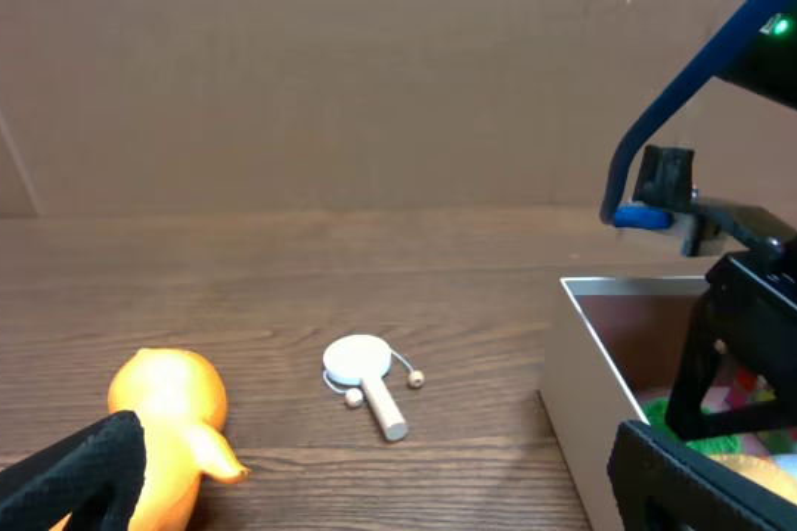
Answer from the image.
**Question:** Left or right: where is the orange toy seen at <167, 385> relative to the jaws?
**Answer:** Left, that's it.

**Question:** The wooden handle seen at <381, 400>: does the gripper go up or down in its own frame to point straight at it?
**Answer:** Shift down.

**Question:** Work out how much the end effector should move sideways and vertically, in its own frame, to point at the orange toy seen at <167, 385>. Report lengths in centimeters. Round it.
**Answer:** You'd move 12 cm to the left and 10 cm down.

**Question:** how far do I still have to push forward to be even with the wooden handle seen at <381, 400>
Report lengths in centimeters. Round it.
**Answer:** About 17 cm, forward only.

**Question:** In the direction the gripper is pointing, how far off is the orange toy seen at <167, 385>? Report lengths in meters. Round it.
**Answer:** 0.14 m in the pointing direction.

